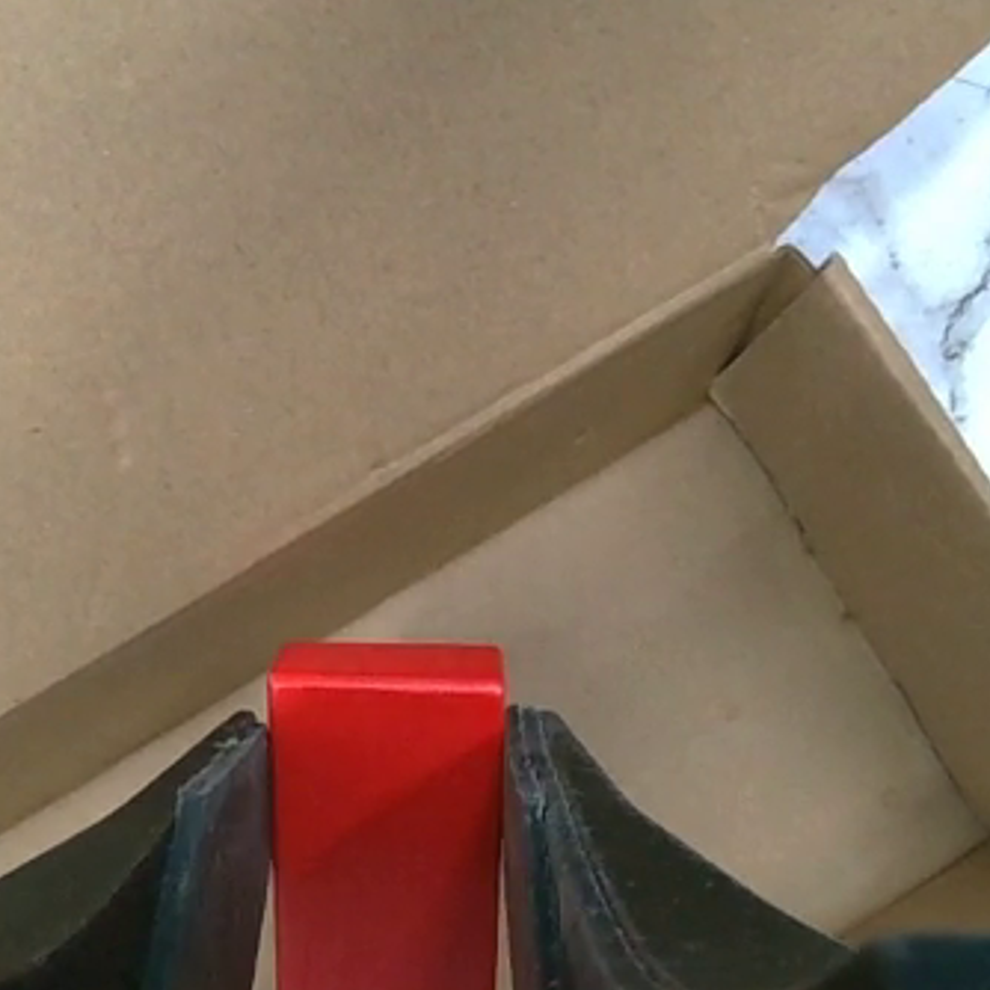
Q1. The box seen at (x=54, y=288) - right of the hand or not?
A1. no

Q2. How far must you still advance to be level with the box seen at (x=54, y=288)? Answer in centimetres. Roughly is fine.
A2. ~2 cm

